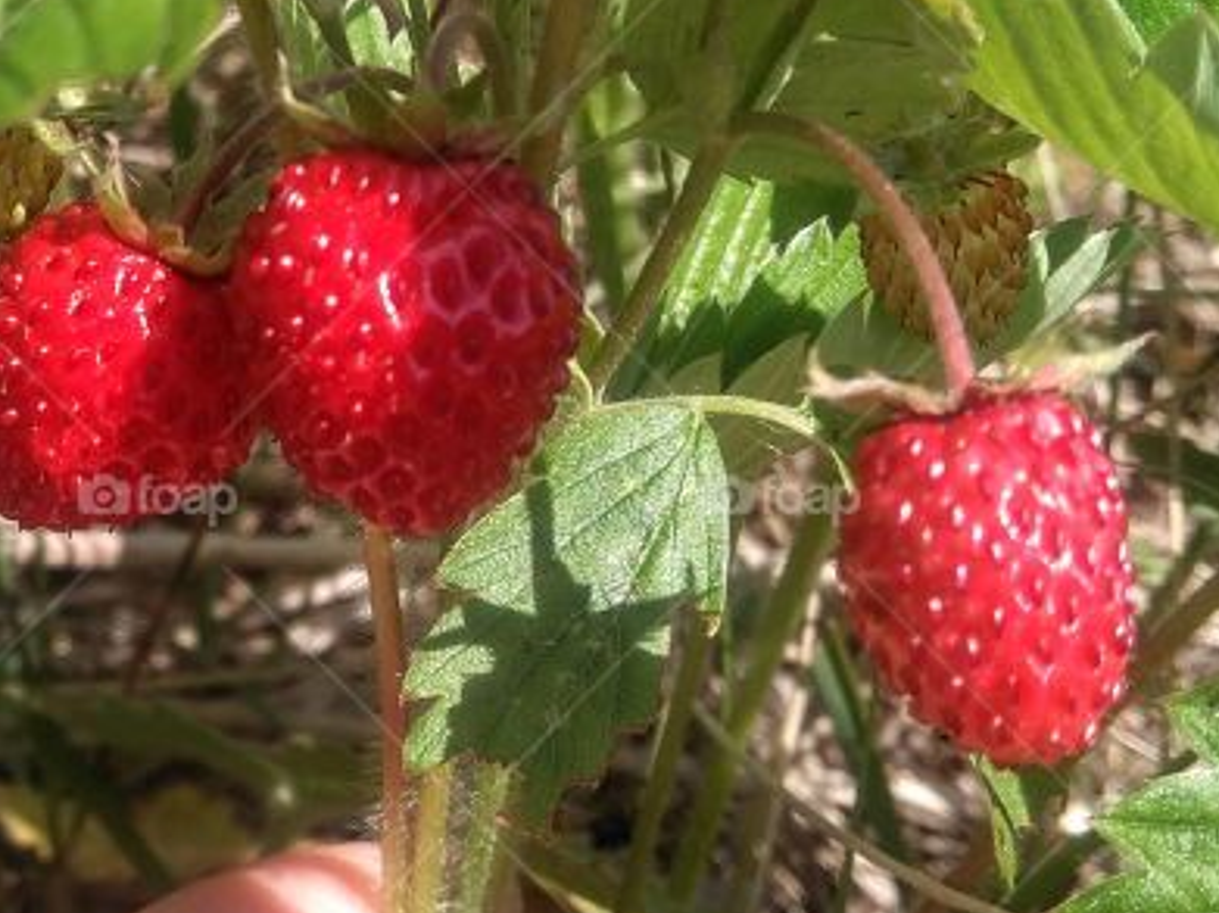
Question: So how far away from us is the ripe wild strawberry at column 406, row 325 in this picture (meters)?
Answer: 0.157

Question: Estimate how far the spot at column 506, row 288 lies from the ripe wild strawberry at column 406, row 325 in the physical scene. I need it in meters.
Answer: 0.004

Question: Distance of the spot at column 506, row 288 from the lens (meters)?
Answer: 0.157

